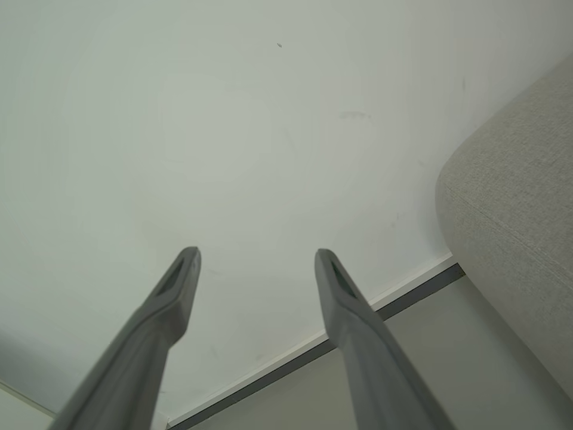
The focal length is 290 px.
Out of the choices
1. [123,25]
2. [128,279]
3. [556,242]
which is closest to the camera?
[556,242]

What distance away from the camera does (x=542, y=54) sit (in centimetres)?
49.5

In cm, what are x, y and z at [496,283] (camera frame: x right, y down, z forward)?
(21.9, 7.1, 31.2)

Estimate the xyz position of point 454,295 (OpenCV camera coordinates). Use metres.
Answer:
(0.366, 0.177, 0.652)

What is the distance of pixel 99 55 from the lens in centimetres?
47.0

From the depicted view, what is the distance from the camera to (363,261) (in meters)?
0.656

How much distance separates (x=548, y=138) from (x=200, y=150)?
1.589 feet

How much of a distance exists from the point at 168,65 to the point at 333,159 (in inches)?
12.87

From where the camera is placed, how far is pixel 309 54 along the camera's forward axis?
1.591 feet

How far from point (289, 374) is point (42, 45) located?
92.4 cm

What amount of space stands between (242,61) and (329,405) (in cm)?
73.4

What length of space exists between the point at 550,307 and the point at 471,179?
0.168 metres

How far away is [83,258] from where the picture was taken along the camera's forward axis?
2.075ft

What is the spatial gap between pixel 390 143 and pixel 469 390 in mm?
454

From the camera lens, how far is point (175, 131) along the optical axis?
52.6 centimetres

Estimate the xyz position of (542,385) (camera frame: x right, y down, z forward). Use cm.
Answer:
(39.0, 25.7, 43.3)

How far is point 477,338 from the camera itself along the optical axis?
552 millimetres

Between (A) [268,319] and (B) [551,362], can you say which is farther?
(A) [268,319]

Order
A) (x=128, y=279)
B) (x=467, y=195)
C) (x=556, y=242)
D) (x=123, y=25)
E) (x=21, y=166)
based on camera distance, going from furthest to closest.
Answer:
(x=128, y=279) → (x=21, y=166) → (x=123, y=25) → (x=467, y=195) → (x=556, y=242)

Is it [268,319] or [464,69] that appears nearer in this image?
[464,69]

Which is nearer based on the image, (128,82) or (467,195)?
(467,195)

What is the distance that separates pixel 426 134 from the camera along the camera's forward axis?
54.6cm

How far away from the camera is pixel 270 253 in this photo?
63.9 centimetres
